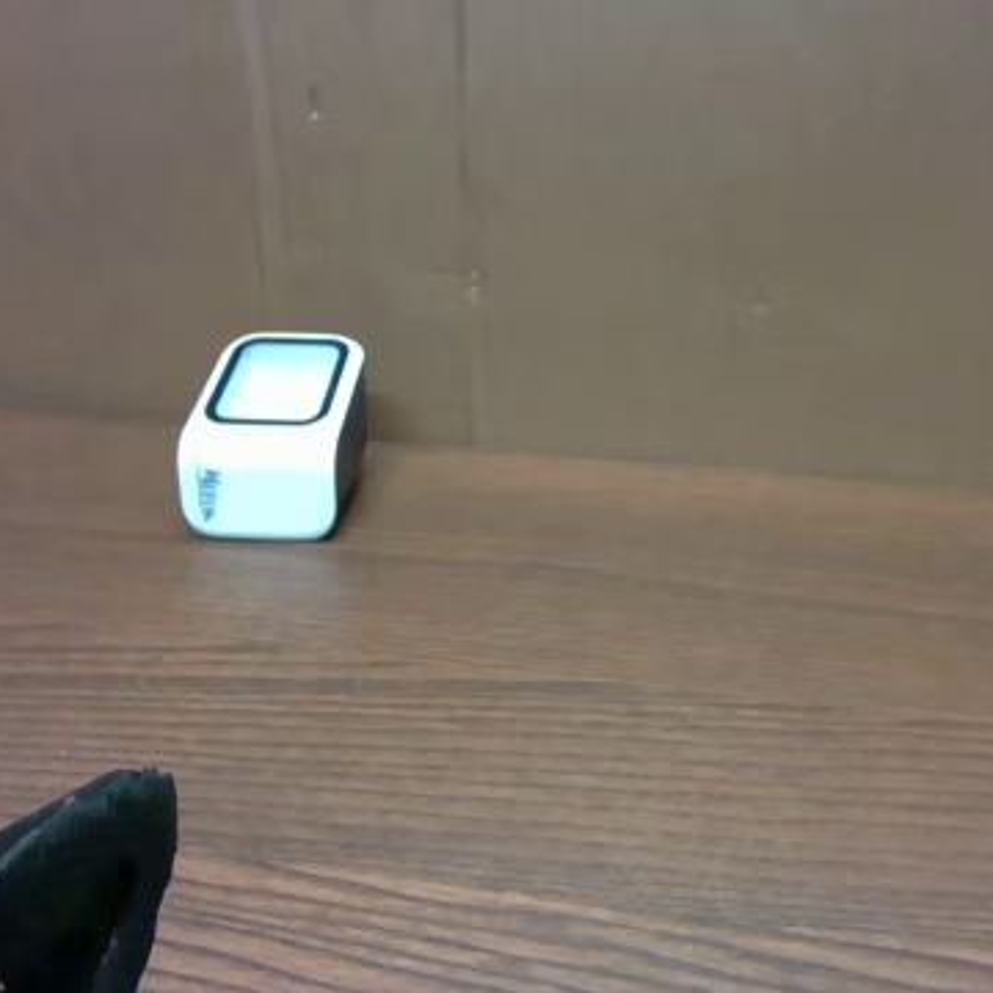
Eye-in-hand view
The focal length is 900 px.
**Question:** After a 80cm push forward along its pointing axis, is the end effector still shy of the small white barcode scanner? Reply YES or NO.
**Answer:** NO.

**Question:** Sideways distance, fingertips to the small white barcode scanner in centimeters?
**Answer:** I'd say 18.3cm left.

